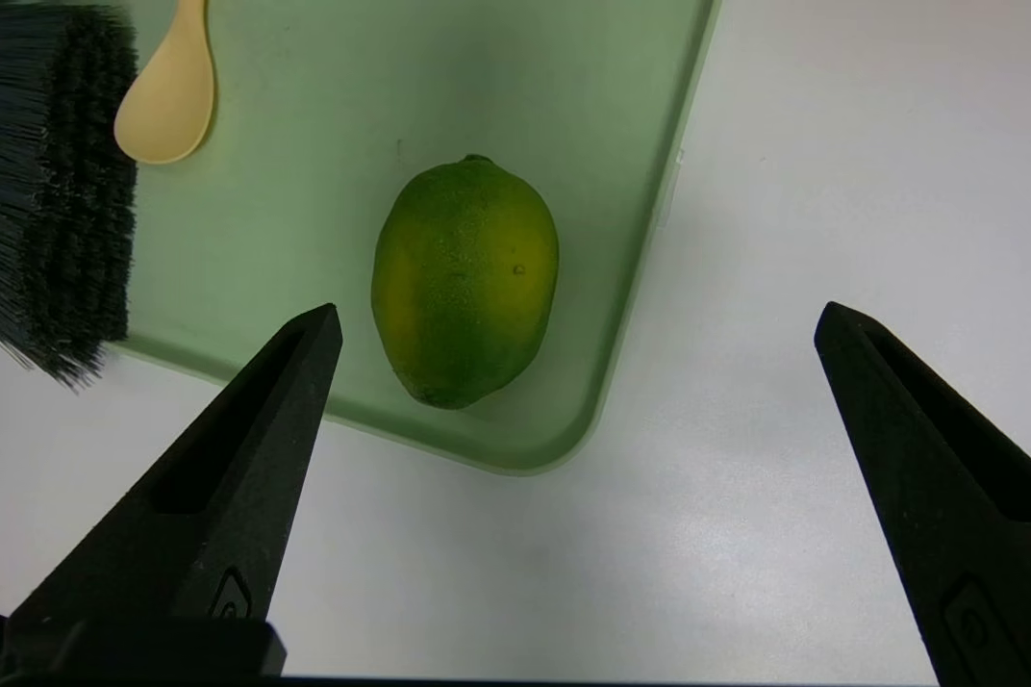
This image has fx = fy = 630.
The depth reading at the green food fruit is 19 cm.
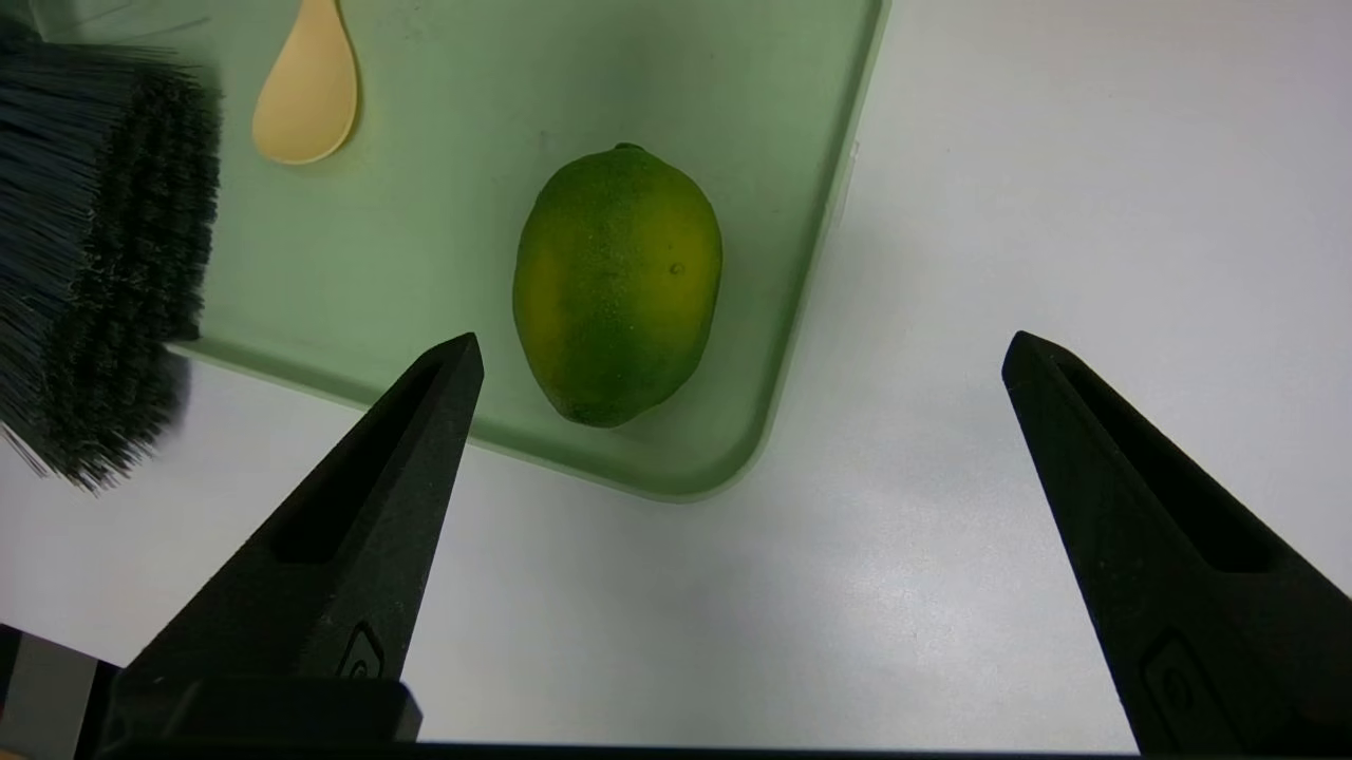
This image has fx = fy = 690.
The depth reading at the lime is 18 cm.
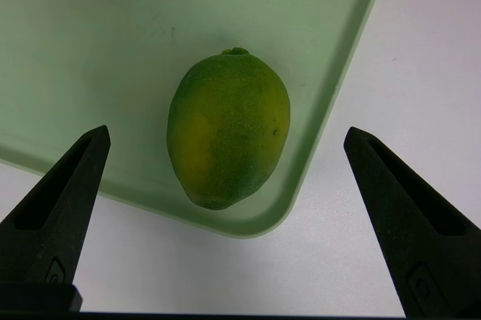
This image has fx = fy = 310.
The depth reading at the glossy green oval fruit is 14 cm.
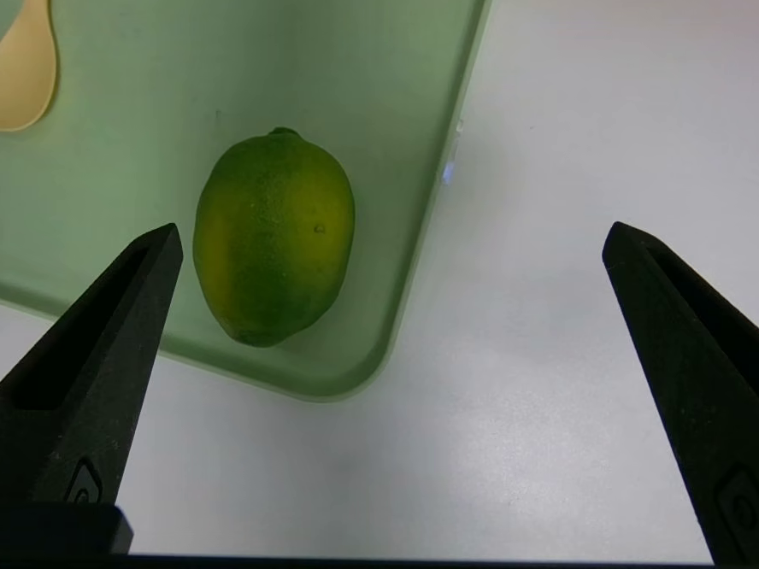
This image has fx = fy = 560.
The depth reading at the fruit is 19 cm.
